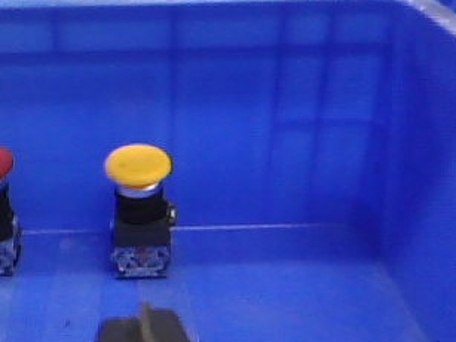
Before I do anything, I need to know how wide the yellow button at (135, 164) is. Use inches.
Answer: Roughly 1.5 in
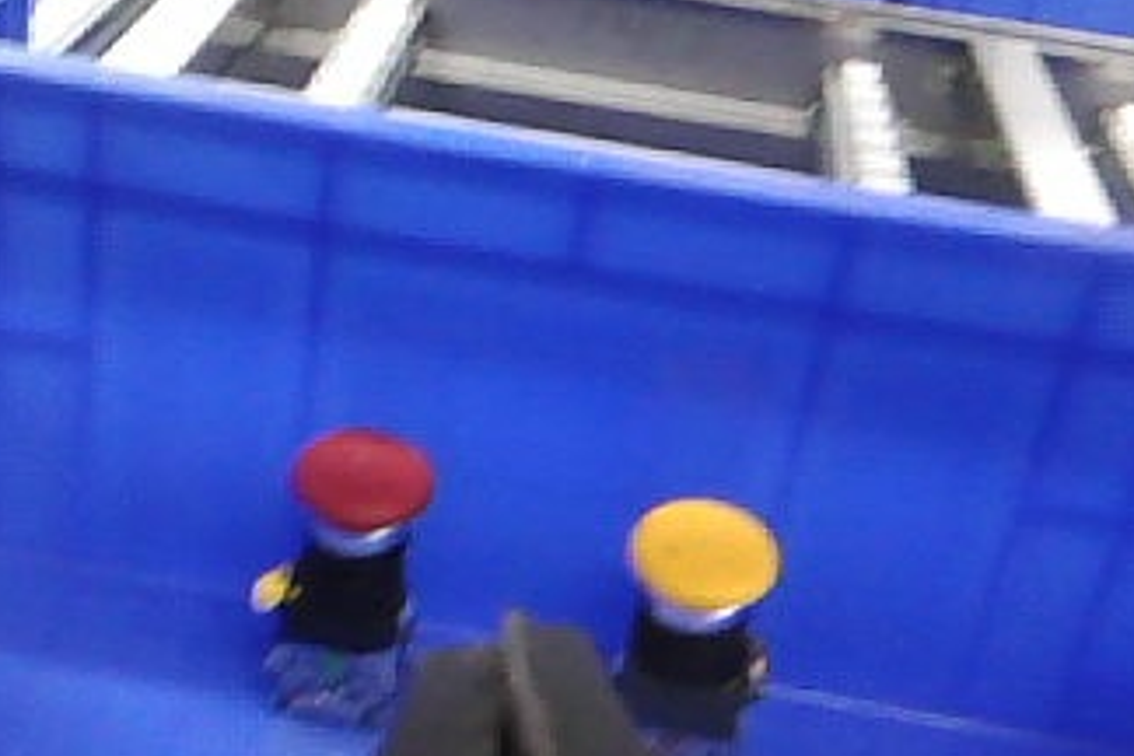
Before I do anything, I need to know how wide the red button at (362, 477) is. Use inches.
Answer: Roughly 1.4 in
